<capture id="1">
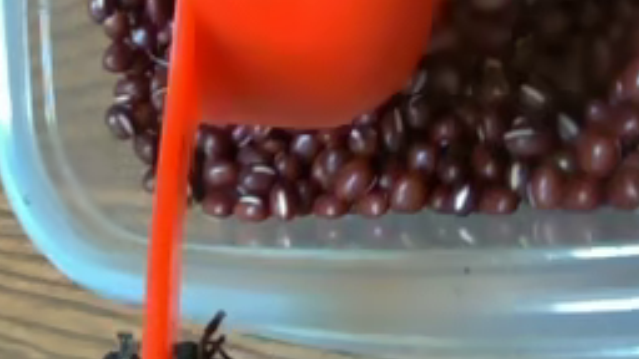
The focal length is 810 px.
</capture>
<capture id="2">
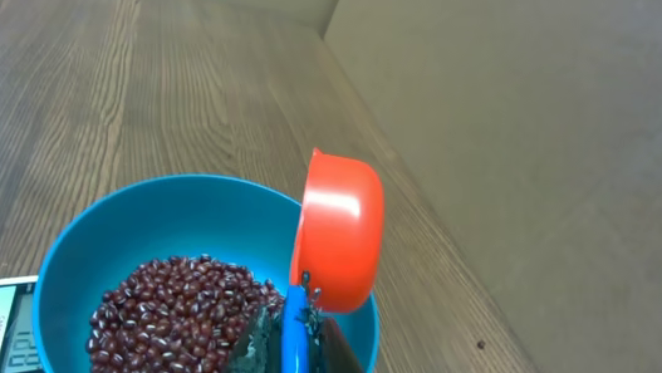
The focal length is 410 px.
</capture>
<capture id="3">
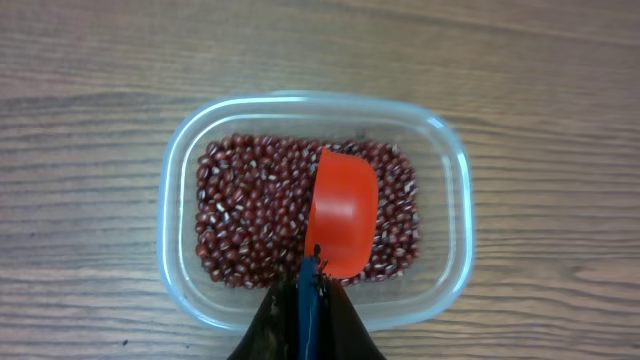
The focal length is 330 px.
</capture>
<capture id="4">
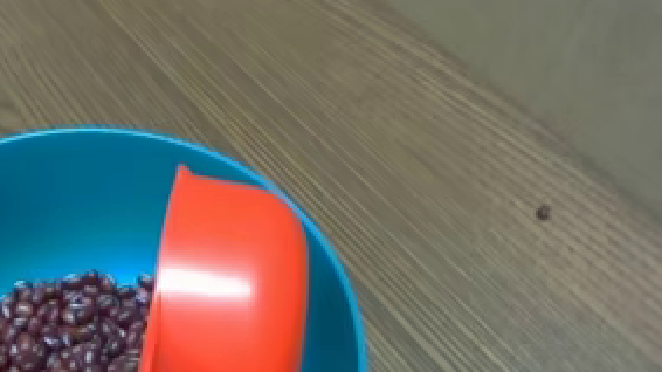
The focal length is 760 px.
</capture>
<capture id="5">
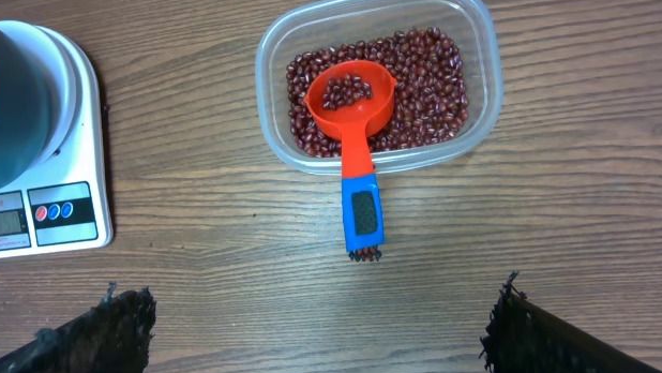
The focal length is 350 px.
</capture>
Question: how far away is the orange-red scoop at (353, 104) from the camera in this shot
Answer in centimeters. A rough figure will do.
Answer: 27 cm

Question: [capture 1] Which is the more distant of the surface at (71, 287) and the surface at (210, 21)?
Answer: The surface at (71, 287)

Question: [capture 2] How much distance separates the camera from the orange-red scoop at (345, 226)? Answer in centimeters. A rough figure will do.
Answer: 14 cm

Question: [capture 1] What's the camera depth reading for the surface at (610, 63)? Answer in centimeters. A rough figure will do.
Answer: 14 cm

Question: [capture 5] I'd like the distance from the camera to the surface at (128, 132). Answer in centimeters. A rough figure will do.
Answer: 33 cm

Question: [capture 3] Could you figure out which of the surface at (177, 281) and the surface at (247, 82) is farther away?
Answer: The surface at (247, 82)

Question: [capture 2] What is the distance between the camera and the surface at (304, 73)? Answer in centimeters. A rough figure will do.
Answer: 74 cm

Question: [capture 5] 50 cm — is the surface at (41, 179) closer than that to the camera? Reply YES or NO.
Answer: YES

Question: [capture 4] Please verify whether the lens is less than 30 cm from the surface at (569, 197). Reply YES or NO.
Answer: NO

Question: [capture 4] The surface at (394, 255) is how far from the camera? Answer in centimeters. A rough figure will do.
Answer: 38 cm

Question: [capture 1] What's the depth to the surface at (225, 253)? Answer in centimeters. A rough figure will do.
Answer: 13 cm

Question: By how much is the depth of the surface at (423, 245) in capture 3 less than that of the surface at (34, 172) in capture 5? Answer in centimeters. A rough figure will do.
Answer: 9 cm

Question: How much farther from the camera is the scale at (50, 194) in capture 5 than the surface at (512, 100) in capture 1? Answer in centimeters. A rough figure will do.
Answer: 18 cm

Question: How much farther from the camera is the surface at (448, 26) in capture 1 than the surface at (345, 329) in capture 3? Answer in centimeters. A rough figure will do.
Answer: 8 cm

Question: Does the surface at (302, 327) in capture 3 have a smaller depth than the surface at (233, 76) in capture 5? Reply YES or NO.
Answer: YES

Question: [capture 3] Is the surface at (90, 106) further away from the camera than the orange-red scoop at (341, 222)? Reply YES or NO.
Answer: YES

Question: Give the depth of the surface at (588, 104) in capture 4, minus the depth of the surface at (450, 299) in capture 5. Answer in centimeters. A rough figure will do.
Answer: 16 cm

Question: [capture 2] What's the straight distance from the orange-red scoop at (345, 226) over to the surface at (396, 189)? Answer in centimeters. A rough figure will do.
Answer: 41 cm

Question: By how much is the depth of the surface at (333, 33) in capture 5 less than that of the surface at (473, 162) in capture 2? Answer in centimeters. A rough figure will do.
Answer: 23 cm

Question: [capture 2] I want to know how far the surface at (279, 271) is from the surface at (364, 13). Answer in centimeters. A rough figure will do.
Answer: 61 cm

